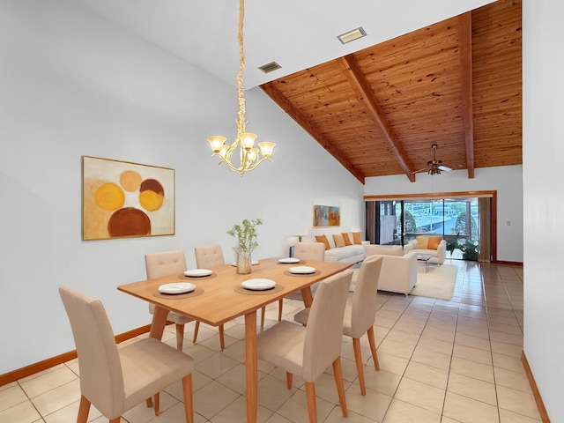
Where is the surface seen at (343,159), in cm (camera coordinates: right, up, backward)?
(176, 150, -800)

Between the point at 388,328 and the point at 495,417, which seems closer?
the point at 495,417

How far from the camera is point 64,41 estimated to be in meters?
2.54

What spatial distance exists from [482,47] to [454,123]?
1.80 m

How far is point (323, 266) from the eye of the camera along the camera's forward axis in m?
2.68

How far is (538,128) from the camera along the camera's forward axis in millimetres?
1927

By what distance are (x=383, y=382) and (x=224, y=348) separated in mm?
1445

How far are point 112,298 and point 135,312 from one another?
32 centimetres

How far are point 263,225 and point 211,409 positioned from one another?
322 cm

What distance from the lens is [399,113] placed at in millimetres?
5602

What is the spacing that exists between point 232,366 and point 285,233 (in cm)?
328

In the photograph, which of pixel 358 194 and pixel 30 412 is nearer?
pixel 30 412

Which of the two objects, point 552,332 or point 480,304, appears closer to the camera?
point 552,332

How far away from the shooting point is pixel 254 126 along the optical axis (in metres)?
4.71

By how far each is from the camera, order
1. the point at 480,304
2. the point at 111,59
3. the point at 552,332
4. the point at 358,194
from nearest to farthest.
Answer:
1. the point at 552,332
2. the point at 111,59
3. the point at 480,304
4. the point at 358,194

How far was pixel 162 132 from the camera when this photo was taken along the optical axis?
330cm

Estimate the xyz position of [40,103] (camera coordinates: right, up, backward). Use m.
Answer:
(-2.08, 0.93, -2.39)

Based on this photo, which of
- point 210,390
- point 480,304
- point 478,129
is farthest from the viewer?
point 478,129

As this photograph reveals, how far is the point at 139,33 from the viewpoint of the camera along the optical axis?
3066 millimetres

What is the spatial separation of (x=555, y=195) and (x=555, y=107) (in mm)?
486

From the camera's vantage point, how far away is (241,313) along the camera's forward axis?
1.45 metres

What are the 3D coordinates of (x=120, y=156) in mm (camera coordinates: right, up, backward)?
(-1691, 576, -2916)

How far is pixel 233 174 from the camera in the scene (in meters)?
4.22
